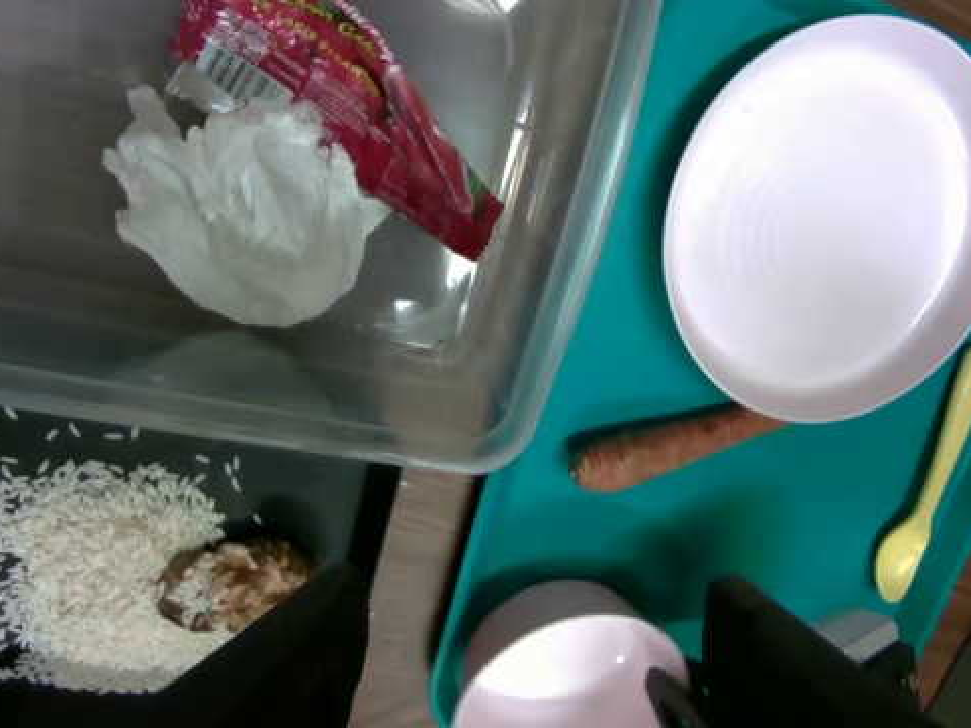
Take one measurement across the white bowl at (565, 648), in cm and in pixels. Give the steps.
Physical span ≈ 10.7 cm
Edges: (466, 654), (680, 654)
Span in the image = 680 − 466 = 214 px
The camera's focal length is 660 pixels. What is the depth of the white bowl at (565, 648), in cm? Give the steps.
Distance from the camera = focal length × physical span ÷ span in the image = 660 × 10.7 ÷ 214 = 33.0 cm
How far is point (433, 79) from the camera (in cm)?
26.6
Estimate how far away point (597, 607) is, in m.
0.321
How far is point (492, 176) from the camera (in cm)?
28.1
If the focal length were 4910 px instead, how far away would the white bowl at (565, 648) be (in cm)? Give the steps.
Distance from the camera = focal length × physical span ÷ span in the image = 4910 × 10.7 ÷ 214 = 245.5 cm
